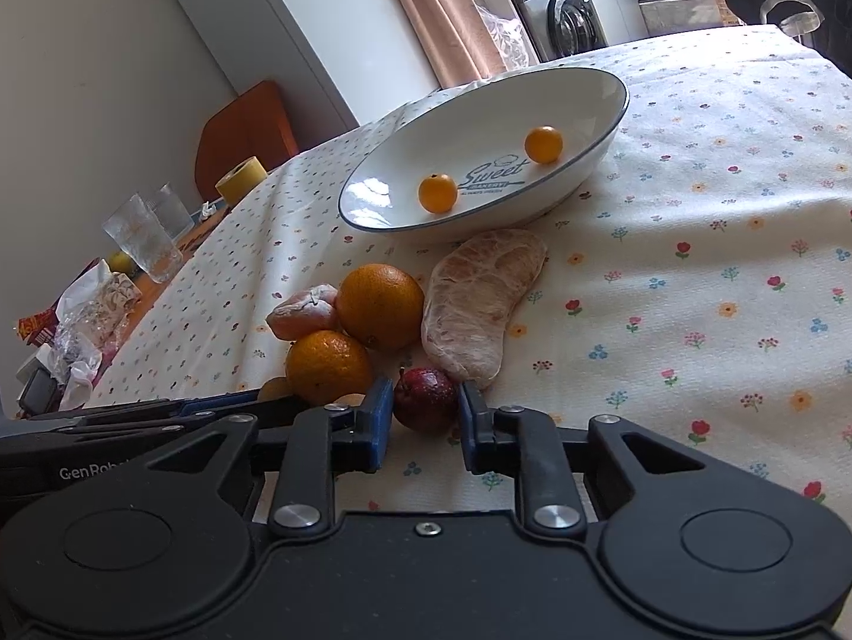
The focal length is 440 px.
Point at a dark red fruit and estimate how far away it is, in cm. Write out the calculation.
Location: (426, 398)
Edges: (424, 433), (427, 366)
Size in the image = √((427 − 424)² + (433 − 366)²) = 67 px
Actual size ≈ 2.2 cm
Distance = focal length × actual size ÷ size in the image = 440 × 2.2 ÷ 67 = 14.4 cm
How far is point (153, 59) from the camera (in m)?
1.093
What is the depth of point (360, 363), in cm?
18.6
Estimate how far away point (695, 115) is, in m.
0.237
